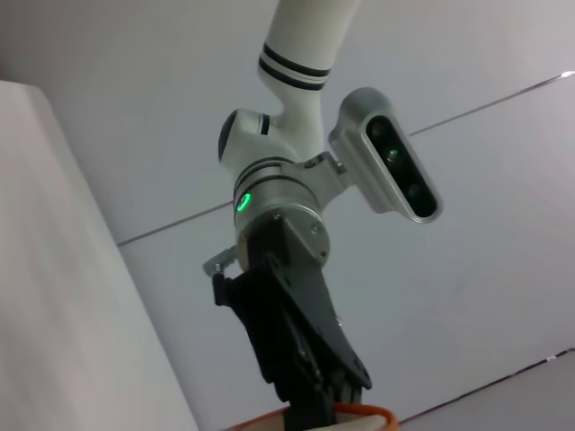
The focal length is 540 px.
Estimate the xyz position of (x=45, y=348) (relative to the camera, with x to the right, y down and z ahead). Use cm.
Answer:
(-22.1, 11.8, 48.9)

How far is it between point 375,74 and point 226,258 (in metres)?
0.53

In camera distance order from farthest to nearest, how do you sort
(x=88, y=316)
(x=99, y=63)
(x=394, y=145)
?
1. (x=99, y=63)
2. (x=88, y=316)
3. (x=394, y=145)

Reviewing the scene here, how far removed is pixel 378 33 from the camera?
2.621 feet

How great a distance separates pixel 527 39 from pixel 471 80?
0.333 ft

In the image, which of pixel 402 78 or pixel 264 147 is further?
pixel 402 78

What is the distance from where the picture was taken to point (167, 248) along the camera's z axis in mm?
848

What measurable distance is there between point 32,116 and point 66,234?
0.544 ft

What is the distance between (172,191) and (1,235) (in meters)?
0.35

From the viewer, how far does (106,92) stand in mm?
792

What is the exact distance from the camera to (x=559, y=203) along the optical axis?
86.7 cm

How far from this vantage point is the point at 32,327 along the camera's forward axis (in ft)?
1.59

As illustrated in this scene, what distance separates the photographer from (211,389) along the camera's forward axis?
0.89 m

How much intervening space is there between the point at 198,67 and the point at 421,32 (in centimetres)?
33.1

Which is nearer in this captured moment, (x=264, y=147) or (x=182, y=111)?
(x=264, y=147)

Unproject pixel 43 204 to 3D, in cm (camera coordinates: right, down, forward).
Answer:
(-27.7, -1.4, 60.9)

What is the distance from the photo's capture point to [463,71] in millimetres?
818

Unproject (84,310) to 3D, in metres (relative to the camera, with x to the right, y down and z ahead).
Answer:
(-0.231, 0.103, 0.606)

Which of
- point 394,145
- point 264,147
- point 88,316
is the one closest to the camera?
point 394,145

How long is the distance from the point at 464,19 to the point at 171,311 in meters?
0.63

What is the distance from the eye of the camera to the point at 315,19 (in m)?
0.43

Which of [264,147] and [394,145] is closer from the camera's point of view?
[394,145]

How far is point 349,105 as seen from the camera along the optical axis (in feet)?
1.22
